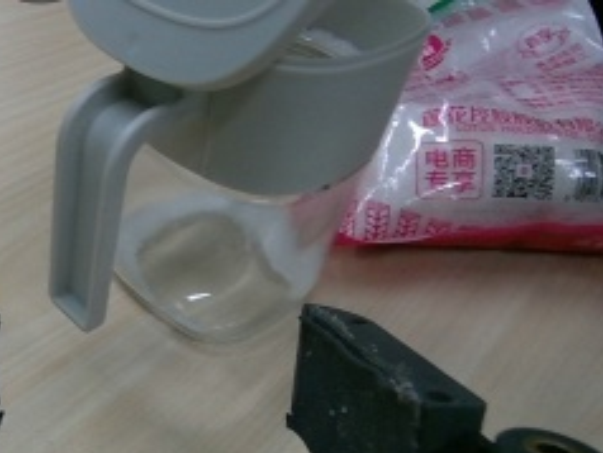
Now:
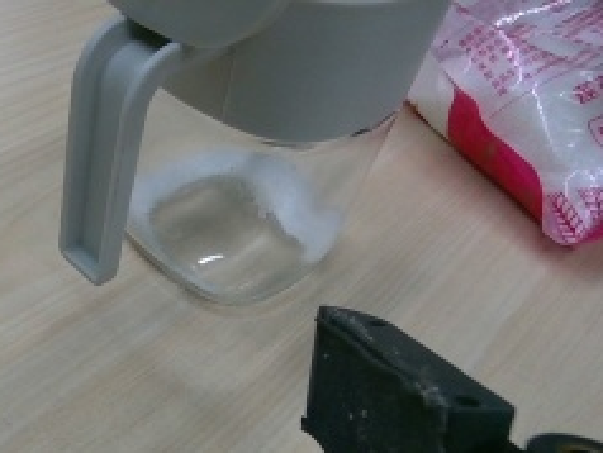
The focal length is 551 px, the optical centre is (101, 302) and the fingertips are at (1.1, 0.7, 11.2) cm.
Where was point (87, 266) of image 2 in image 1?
[75, 313]
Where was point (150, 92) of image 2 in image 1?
[133, 151]
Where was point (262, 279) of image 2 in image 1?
[248, 317]
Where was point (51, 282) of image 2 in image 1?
[42, 324]
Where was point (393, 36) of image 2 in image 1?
[360, 99]
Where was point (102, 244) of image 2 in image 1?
[89, 290]
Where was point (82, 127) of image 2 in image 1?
[68, 182]
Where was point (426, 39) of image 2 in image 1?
[391, 99]
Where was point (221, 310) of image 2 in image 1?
[208, 349]
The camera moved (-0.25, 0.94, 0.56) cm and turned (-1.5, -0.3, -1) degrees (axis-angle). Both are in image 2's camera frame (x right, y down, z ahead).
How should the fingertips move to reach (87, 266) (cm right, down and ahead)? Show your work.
Same point in image 1: (75, 313)
Lens distortion: small
Corrected for the turn = (75, 313) rotated by (1.5, 0.3, 1) degrees = (78, 298)
Parallax in y = 298 - 266 = 32 px
Pixels from centre = 298 - 302 = -4 px
Depth = (focal length × move down - pixels from centre × move ahead) / parallax = (551 × 0.94 - (-4) × 0.56) / 32 = (517.94 - (-2.24)) / 32 = 520.18 / 32 = 16.3 cm
Right of the camera = (x - centre x) × depth / focal length = (87 - 101) × 16.3 / 551 = -0.4 cm
Down from the camera = (y - centre y) × depth / focal length = (266 - 302) × 16.3 / 551 = -1.1 cm
From the fingertips = (right, down, depth) - fingertips = (-0.4, -1.1, 16.3) - (1.1, 0.7, 11.2) = (-1.5, -1.8, 5.1) cm
Would closing now pinch that exact spot? no
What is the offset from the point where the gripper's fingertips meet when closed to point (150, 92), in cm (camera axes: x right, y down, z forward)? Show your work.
Same point in image 1: (133, 151)
Lens distortion: small
Corrected for the turn = (133, 151) rotated by (1.5, 0.3, 1) degrees = (139, 136)
Parallax in y = 136 - 92 = 44 px
Pixels from centre = 136 - 302 = -166 px
Depth = (focal length × move down - pixels from centre × move ahead) / parallax = (551 × 0.94 - (-166) × 0.56) / 44 = (517.94 - (-92.96)) / 44 = 610.9 / 44 = 13.9 cm
Right of the camera = (x - centre x) × depth / focal length = (150 - 101) × 13.9 / 551 = 1.2 cm
Down from the camera = (y - centre y) × depth / focal length = (92 - 302) × 13.9 / 551 = -5.3 cm
From the fingertips = (right, down, depth) - fingertips = (1.2, -5.3, 13.9) - (1.1, 0.7, 11.2) = (0.1, -6.0, 2.7) cm
Would closing now pinch that exact spot? no
